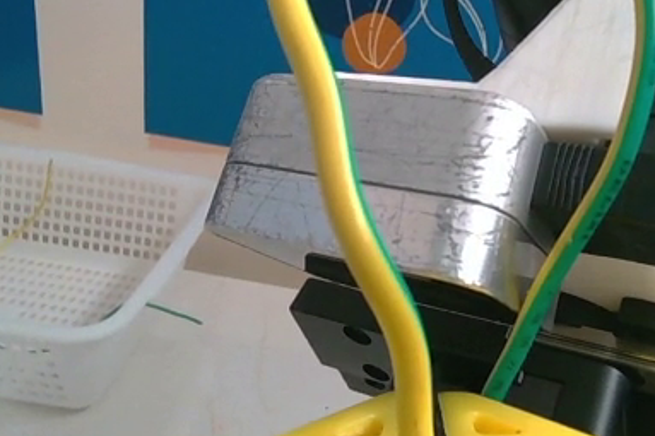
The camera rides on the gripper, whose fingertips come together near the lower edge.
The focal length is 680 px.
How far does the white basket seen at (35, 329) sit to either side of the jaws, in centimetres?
left: 25.5 cm

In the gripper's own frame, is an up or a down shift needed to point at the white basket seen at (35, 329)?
down

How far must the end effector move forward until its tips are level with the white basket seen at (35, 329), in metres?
0.279 m

